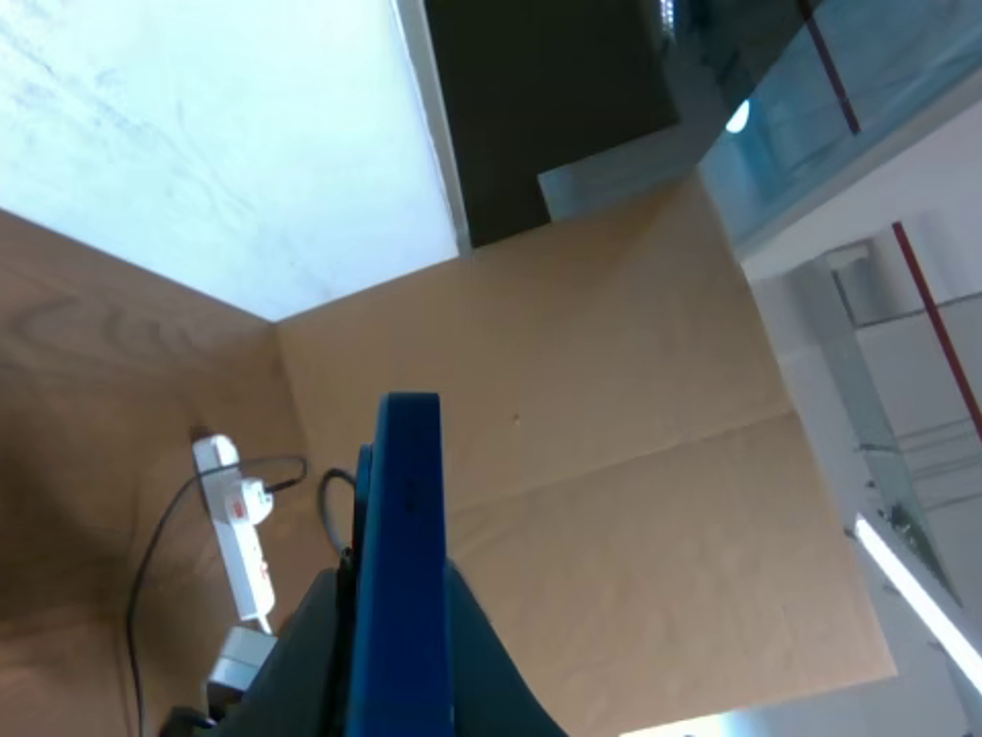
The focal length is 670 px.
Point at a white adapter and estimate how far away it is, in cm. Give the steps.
Position in the image: (240, 502)
Edge pixels: (221, 436), (270, 609)
Span in the image = √((270 - 221)² + (609 - 436)²) = 180 px
Real span ≈ 20.4 cm
Depth = focal length · real span / span in the image = 670 · 20.4 / 180 = 75.9 cm
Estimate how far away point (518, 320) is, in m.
1.098
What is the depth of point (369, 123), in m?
0.582
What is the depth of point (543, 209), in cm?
110.7
